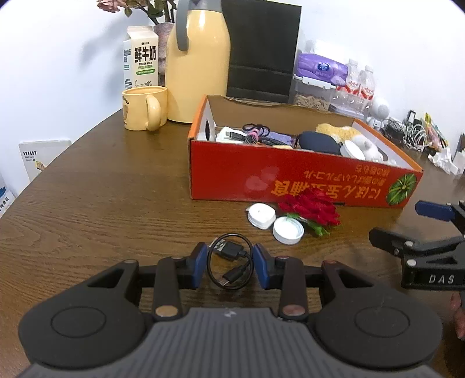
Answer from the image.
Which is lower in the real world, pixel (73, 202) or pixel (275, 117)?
pixel (73, 202)

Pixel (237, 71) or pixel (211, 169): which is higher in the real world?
pixel (237, 71)

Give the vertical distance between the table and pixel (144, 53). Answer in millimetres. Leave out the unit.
154

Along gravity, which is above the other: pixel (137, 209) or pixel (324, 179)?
pixel (324, 179)

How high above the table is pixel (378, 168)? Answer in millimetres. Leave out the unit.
64

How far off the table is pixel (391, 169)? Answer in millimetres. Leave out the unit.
65

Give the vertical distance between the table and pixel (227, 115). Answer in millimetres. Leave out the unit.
32

